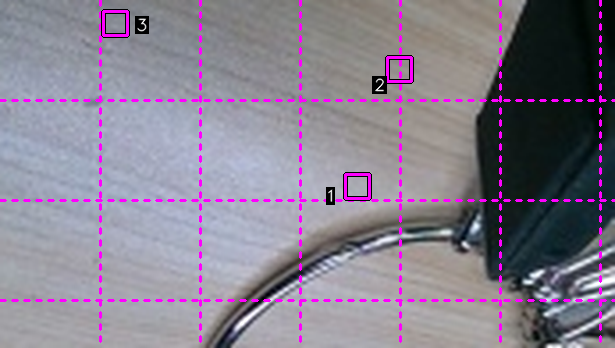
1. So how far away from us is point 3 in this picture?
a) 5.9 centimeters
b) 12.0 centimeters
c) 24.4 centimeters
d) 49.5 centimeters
b
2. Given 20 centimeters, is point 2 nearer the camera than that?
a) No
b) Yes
b
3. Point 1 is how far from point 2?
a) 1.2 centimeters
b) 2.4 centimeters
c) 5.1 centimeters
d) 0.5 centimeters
b
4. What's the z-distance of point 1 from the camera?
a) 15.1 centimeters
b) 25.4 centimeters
a
